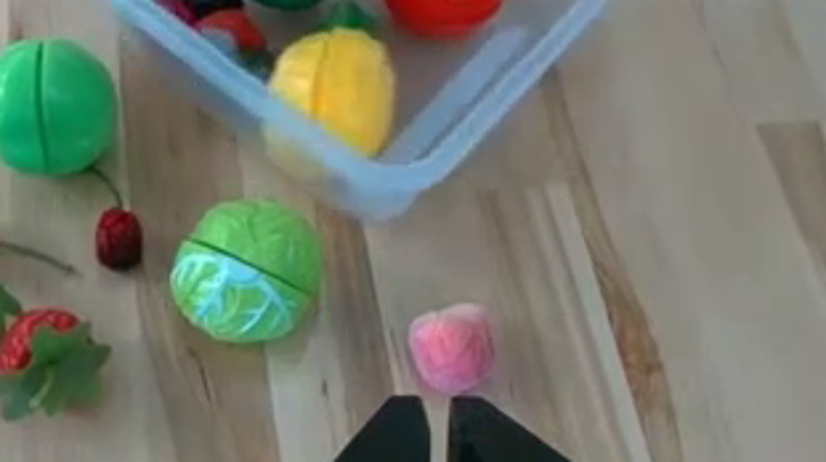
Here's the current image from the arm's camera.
Edge to edge, how wide is the yellow fruit at x=333, y=75?
A. 16 centimetres
B. 8 centimetres
C. 4 centimetres
C
The green ball at x=43, y=88 — depth?
A. 30 centimetres
B. 51 centimetres
A
Estimate how far from the lens the yellow fruit at x=333, y=75 is.
A. 20 centimetres
B. 30 centimetres
C. 9 centimetres
D. 14 centimetres
B
